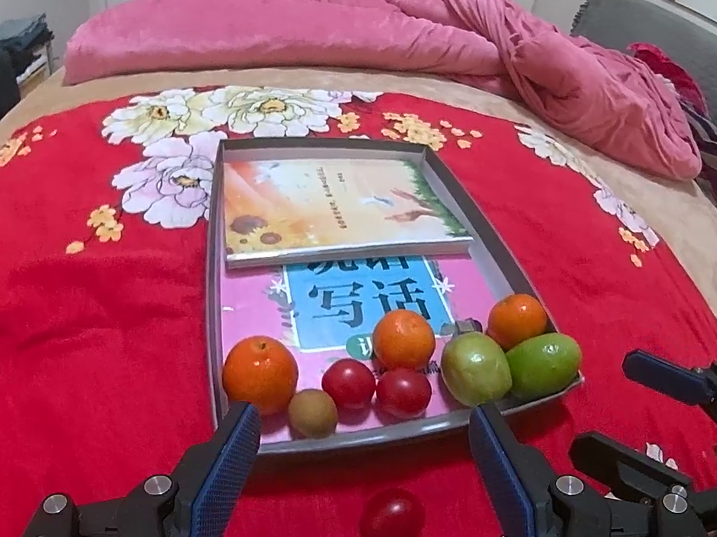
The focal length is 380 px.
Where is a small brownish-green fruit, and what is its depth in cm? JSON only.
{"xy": [312, 413], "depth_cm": 18.6}
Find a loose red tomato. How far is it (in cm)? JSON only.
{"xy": [392, 520], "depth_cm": 16.9}
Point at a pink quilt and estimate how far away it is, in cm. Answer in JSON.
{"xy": [314, 33], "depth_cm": 56.9}
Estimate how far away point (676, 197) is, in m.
0.615
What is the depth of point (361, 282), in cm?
27.8
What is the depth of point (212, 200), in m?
0.268
